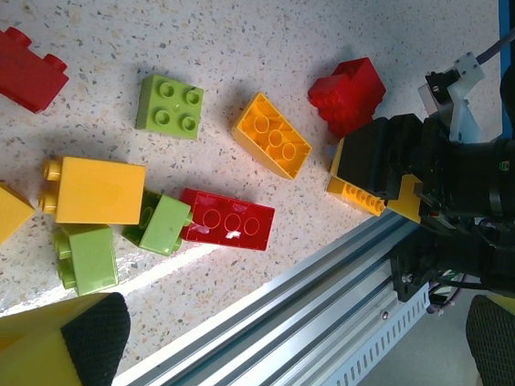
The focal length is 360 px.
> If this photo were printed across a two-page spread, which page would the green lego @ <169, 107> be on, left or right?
Left
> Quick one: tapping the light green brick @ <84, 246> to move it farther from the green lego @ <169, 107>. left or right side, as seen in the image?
Right
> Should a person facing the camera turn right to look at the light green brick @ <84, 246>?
Yes
